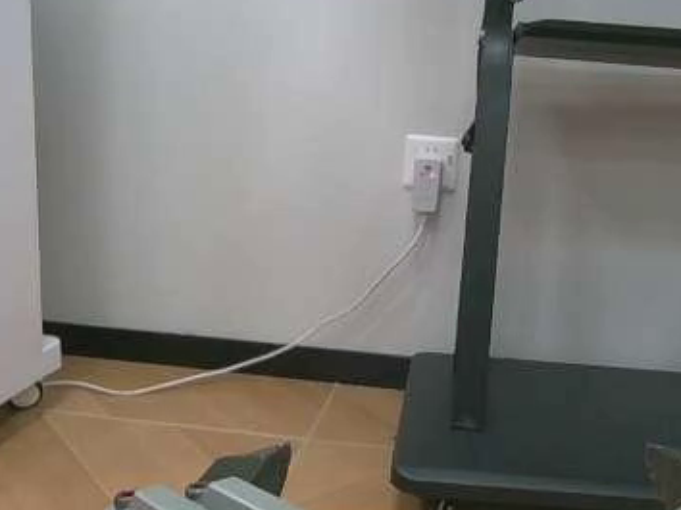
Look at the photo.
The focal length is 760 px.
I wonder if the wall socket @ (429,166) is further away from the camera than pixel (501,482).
yep
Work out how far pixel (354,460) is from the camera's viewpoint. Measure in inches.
about 40.9 inches
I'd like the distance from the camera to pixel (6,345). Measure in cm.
about 105.5 centimetres
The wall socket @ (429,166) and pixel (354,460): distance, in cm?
about 47.6 centimetres
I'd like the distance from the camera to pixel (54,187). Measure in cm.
about 136.8 centimetres
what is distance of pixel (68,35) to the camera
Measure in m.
about 1.313 metres
